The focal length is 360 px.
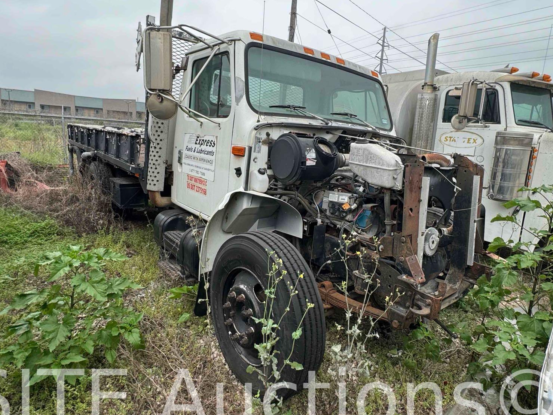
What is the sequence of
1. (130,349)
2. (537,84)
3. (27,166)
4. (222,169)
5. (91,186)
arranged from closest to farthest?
(130,349) → (222,169) → (537,84) → (91,186) → (27,166)

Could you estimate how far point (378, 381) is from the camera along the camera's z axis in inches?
100

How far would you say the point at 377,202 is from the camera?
8.40 ft

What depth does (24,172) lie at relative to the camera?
295 inches

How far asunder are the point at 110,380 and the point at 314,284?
1515 millimetres

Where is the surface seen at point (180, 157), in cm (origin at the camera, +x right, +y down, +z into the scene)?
(-107, -58, 411)

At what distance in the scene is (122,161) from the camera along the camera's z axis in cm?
511

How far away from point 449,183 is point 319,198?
3.49 ft

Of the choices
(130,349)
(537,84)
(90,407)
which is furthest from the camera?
(537,84)

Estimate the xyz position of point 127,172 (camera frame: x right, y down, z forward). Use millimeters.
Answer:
(-2129, -520, 5308)

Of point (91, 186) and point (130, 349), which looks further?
point (91, 186)

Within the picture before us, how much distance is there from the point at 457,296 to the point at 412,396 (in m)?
0.78

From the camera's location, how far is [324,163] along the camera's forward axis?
267cm

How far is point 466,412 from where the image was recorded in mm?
2338

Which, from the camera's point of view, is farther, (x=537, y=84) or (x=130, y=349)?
(x=537, y=84)

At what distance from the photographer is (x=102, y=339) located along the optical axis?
254 centimetres

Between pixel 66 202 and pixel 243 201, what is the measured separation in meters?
4.17

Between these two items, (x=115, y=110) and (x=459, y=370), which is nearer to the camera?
(x=459, y=370)

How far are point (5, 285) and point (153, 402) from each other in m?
2.30

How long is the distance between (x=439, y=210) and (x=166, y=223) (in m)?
2.80

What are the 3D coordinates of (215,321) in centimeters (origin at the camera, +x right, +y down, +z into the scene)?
(-44, 83, 271)

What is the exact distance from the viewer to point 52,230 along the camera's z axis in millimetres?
5247

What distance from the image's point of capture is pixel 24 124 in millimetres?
20746
